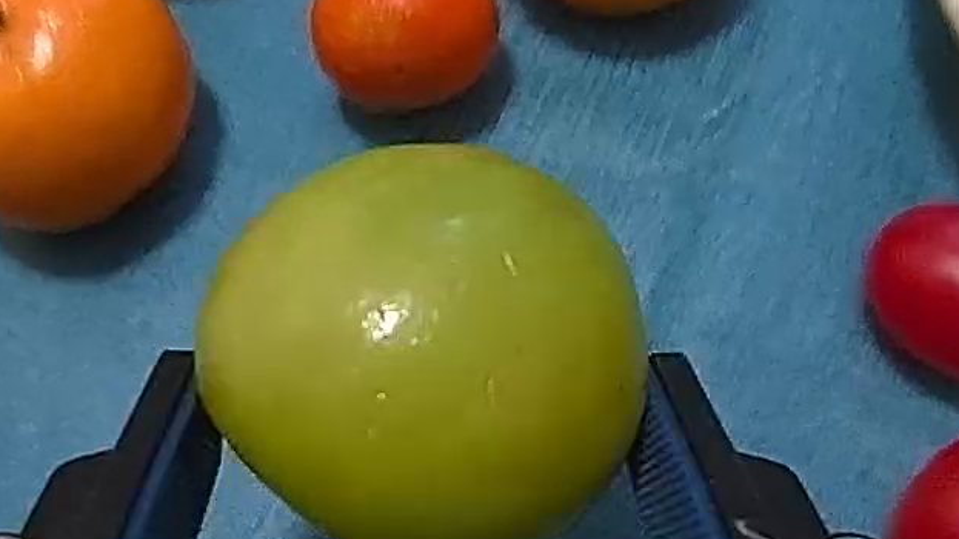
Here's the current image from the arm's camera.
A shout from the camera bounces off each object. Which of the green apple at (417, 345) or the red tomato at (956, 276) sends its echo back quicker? The green apple.
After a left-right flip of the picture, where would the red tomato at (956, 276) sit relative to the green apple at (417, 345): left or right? Left.
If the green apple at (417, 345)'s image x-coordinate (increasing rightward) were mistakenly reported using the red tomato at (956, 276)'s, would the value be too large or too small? Too large.
